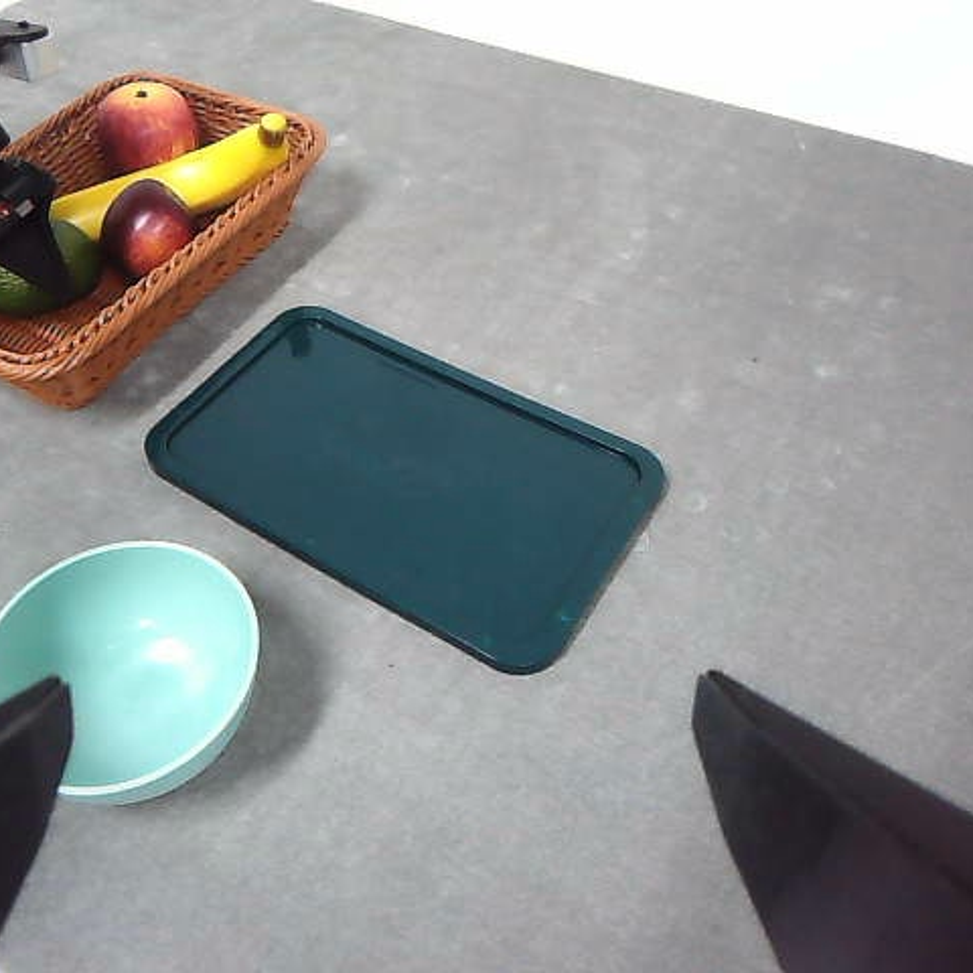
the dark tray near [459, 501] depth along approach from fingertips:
360 mm.
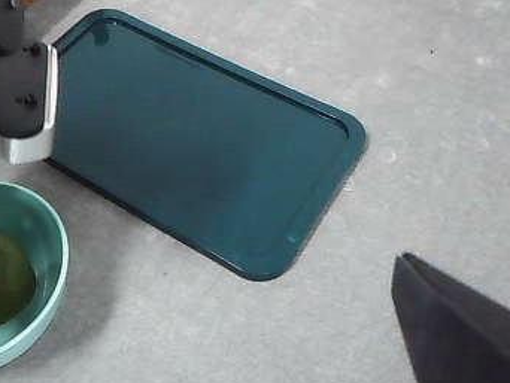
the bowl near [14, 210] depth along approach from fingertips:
268 mm.
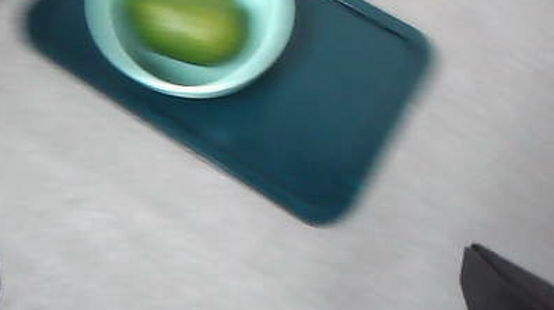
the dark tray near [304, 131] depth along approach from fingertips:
294 mm.
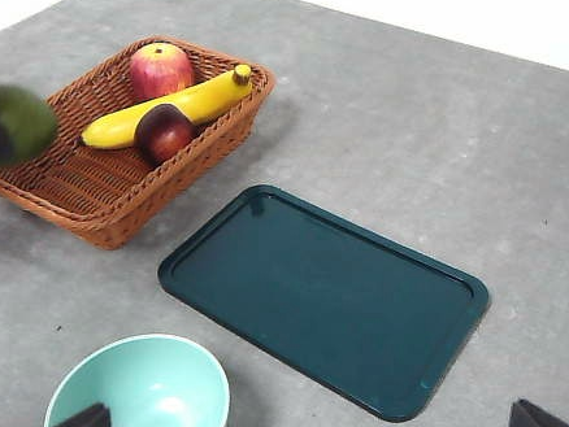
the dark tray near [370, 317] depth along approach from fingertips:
350 mm.
